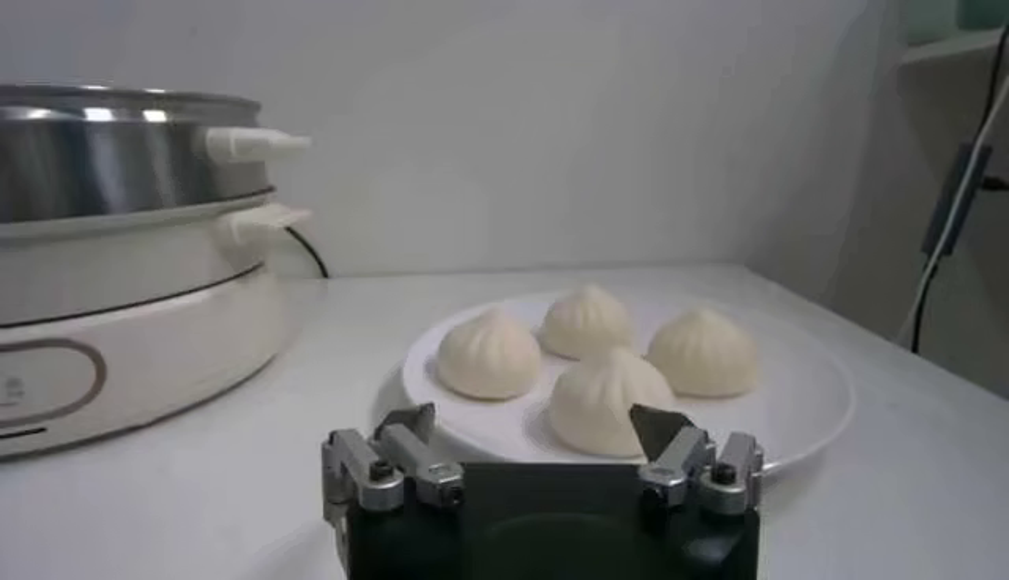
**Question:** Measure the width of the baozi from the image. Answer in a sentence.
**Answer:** From the image, the width of the baozi is estimated at 7.5 cm.

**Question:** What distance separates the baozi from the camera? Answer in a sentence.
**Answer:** Relative to the camera, the baozi sits at a depth of 35.9 cm.

